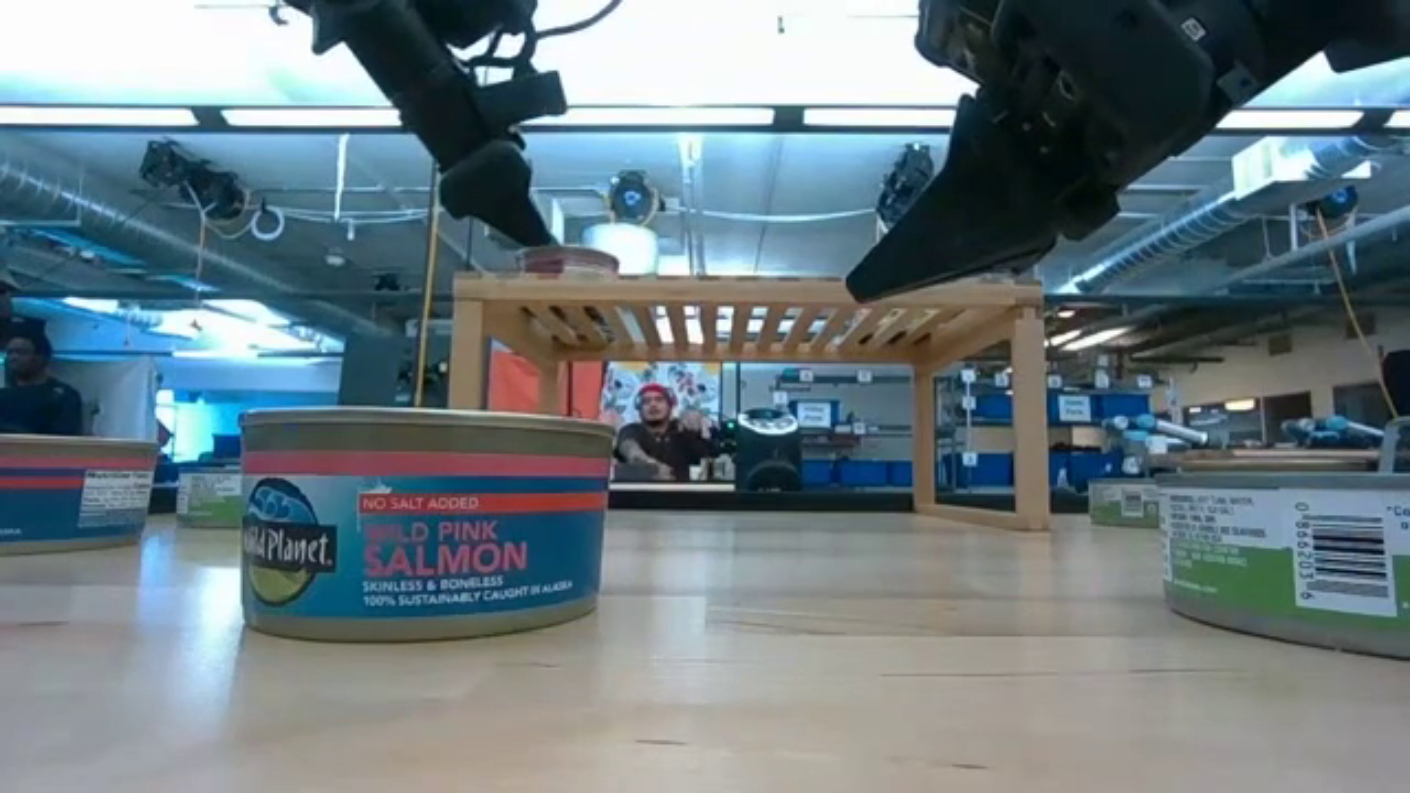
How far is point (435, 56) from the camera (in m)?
0.492
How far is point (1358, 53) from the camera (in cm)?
26.9
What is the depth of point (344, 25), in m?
0.468
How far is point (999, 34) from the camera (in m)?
0.214
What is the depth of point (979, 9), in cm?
26.1
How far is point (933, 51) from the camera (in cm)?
30.7
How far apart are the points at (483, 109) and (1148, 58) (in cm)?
43.5
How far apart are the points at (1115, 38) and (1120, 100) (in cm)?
1.6
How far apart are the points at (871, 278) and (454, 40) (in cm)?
41.6
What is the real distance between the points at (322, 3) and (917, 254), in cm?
43.0
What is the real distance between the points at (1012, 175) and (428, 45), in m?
0.414
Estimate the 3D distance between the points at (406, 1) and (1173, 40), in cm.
47.0
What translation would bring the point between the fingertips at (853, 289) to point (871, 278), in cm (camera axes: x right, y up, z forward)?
0.5, 0.3, -0.9
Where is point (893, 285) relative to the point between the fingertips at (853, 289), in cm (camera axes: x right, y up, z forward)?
1.3, 0.0, -1.2
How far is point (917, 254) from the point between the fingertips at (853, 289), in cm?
2.9
